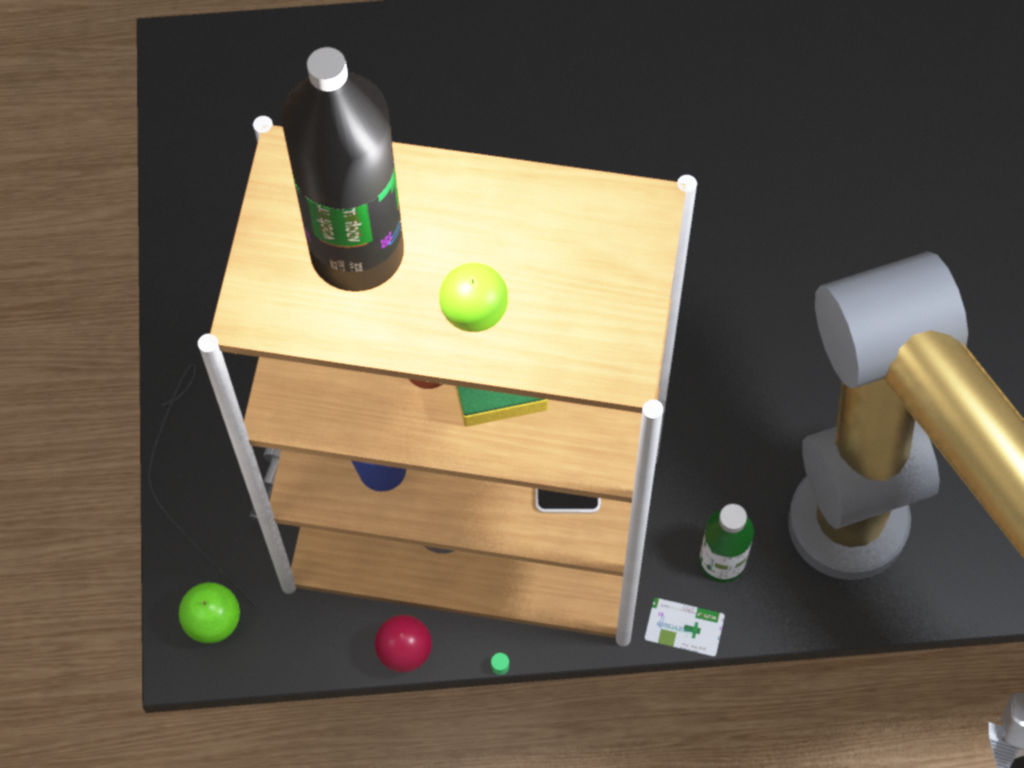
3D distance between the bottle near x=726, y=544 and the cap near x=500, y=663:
0.30 metres.
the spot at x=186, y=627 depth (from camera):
2.44 metres.
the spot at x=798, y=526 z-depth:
2.50 metres.
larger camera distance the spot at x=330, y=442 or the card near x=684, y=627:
The card near x=684, y=627.
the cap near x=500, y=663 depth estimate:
2.45 metres.
